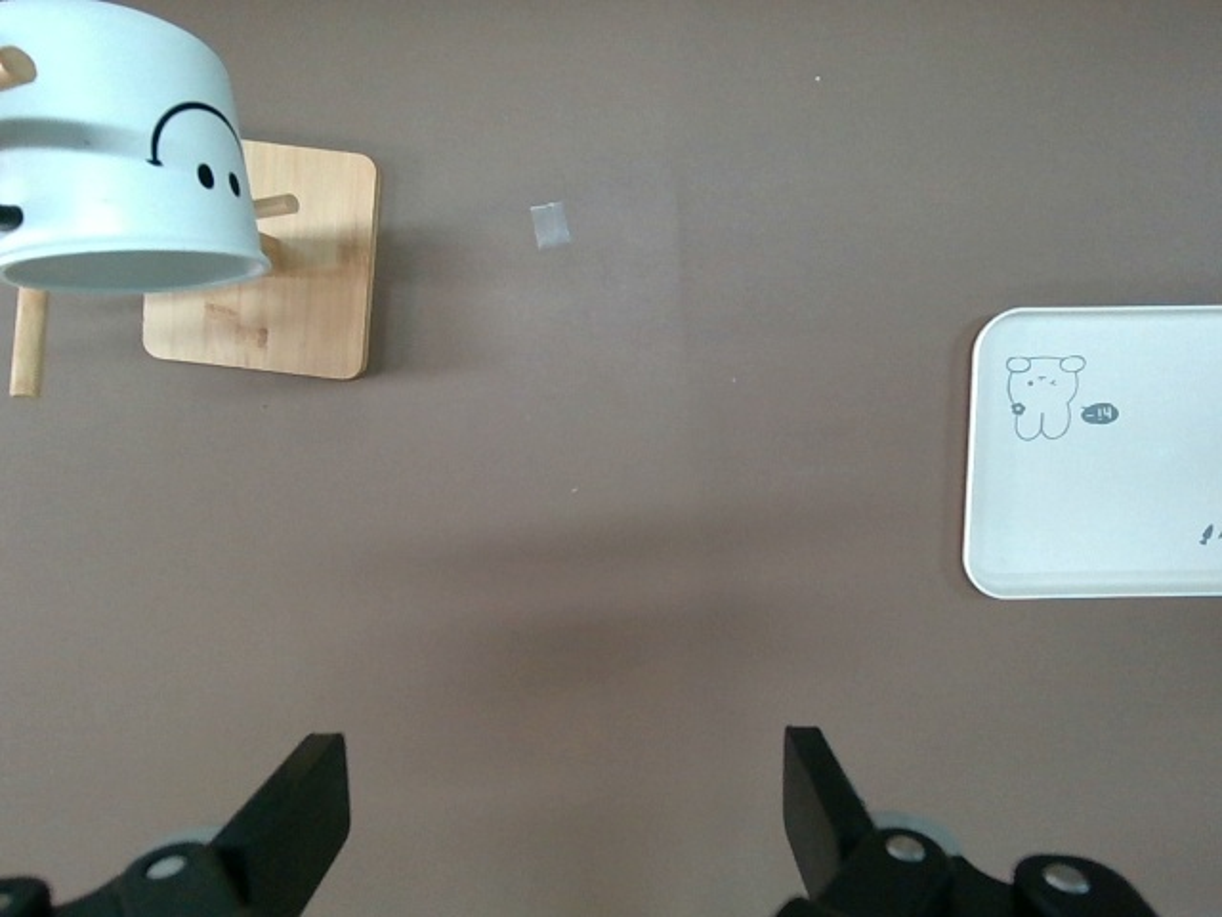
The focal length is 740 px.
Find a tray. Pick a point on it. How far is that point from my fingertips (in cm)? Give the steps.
Where the fingertips would meet: pixel (570, 746), depth ≈ 16.4 cm
Tray: pixel (1096, 402), depth ≈ 55.0 cm
Ahead = object depth - fingertip depth = 55.0 - 16.4 = 38.6 cm
Right of the fingertips ≈ 37.0 cm
Down from the fingertips ≈ -11.0 cm
Total distance = sqrt(ahead^2 + right^2 + down^2) = sqrt(38.6^2 + 37.0^2 + (-11.0)^2) = 54.6 cm
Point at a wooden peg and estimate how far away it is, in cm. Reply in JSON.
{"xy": [31, 300], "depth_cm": 31.0}
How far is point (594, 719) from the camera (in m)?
0.583
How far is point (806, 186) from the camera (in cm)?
53.1
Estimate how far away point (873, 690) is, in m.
0.581
